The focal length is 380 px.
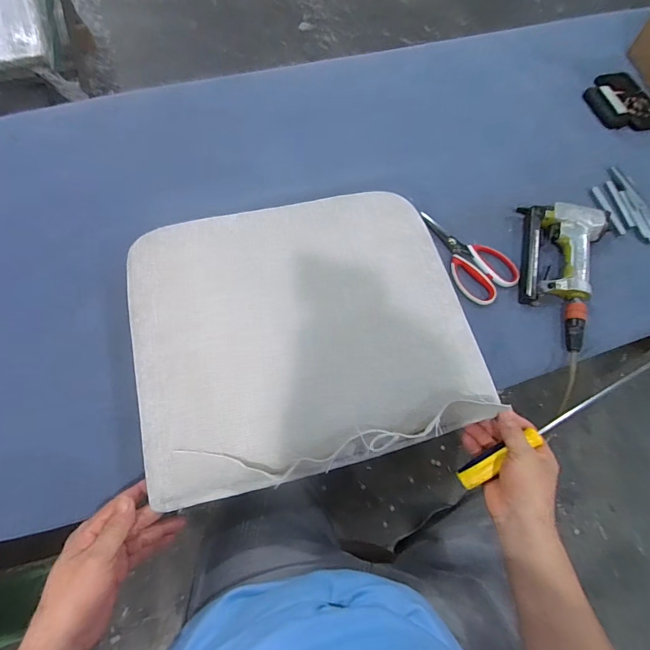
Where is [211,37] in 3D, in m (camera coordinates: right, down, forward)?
(-0.594, -1.510, 1.992)

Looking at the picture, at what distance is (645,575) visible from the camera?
1.06 metres

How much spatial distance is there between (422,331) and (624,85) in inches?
30.32

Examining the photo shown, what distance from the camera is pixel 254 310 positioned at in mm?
492

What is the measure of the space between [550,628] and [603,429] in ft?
3.35

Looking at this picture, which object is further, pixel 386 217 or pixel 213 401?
pixel 386 217

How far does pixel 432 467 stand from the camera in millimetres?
1169

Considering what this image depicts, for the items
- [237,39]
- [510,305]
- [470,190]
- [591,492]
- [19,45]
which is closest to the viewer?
[510,305]

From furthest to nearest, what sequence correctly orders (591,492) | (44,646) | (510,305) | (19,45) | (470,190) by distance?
(591,492) > (19,45) > (470,190) > (510,305) > (44,646)

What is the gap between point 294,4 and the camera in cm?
209.6

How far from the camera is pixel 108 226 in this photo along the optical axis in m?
0.60

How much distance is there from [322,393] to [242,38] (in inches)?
88.88

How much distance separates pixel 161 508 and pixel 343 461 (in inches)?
8.27

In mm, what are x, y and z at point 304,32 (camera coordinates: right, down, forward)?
(-107, -1555, 2019)

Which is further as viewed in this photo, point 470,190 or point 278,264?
point 470,190

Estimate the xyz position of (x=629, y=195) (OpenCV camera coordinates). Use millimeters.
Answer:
(537, -228, 669)

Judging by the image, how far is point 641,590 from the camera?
41.29 inches

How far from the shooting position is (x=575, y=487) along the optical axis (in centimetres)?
113.0

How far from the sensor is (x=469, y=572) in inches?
19.09

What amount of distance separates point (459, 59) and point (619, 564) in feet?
4.57

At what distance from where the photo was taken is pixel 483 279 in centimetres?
59.3

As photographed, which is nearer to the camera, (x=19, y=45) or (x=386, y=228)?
(x=386, y=228)

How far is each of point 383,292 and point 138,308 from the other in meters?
0.32
